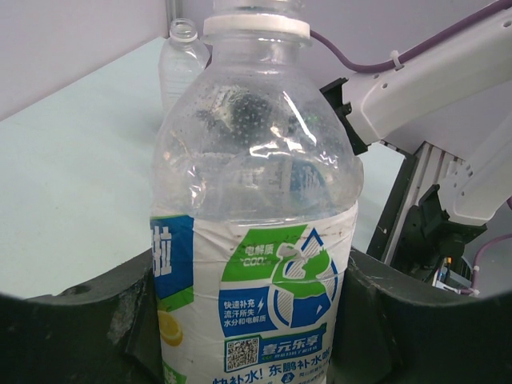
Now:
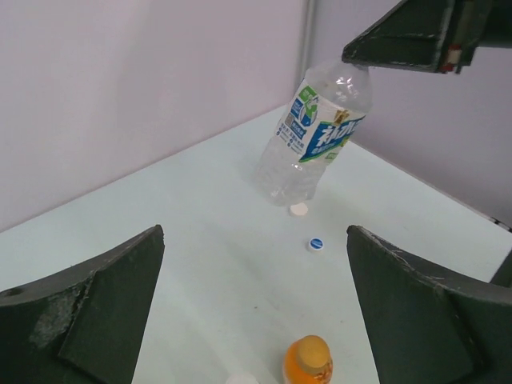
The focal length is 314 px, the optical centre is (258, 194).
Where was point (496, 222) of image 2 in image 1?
[385, 143]
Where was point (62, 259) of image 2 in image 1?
out of view
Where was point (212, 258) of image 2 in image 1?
[95, 239]
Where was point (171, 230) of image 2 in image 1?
[32, 214]
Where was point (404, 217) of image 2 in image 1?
hidden
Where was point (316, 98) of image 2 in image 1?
moved
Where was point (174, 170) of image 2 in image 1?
[22, 134]
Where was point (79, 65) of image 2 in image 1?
out of view
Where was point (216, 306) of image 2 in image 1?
hidden
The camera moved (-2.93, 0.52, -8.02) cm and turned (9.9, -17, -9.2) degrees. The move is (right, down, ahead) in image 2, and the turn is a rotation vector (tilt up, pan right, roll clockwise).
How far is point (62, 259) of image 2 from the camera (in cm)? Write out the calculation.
In image 1: out of view, so can't triangulate
Depth by eye ≈ 59.1 cm
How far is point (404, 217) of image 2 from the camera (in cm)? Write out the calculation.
In image 1: hidden, so can't triangulate
Depth by eye ≈ 68.8 cm
